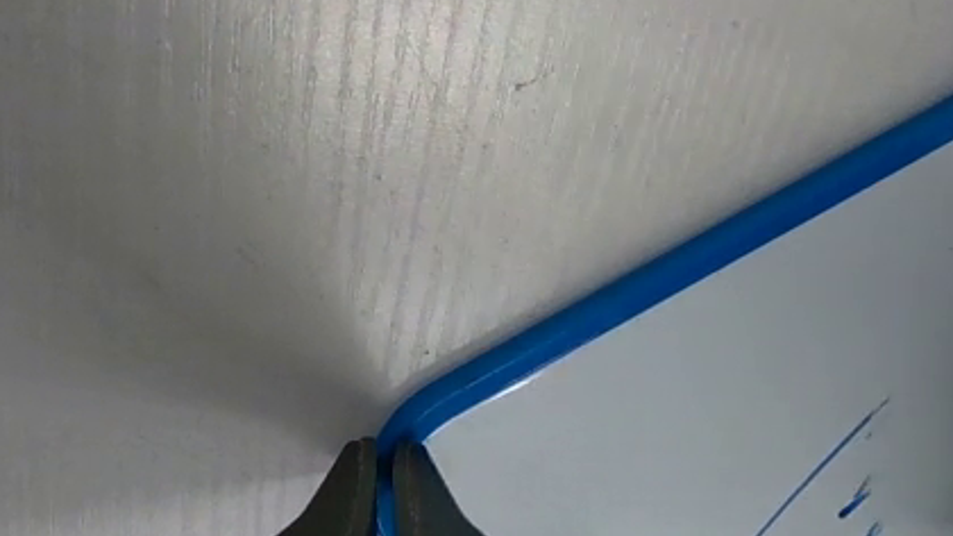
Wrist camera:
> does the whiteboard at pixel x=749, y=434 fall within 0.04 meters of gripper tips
No.
